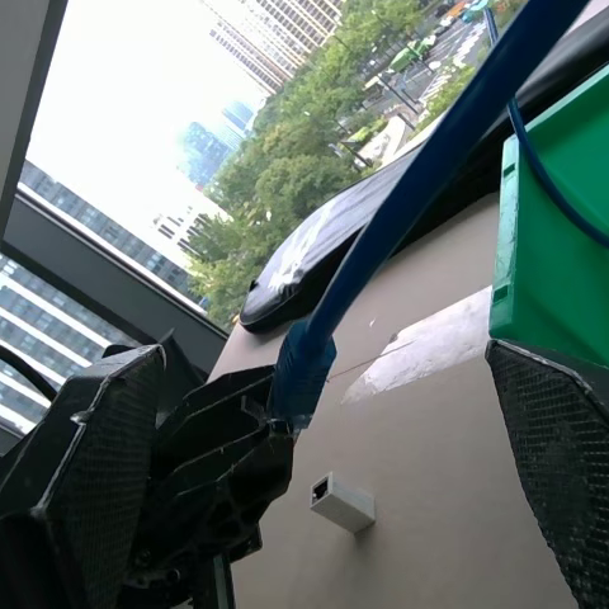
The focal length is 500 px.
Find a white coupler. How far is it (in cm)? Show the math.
Position in the image: (341, 503)
Edges: (313, 486), (375, 522)
Span in pixels = √((375 − 313)² + (522 − 486)²) = 72 px
Real span ≈ 4.3 cm
Depth = focal length × real span / span in pixels = 500 × 4.3 / 72 = 29.9 cm
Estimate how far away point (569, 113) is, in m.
0.267
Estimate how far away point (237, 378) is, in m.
0.136
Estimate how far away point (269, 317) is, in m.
0.727
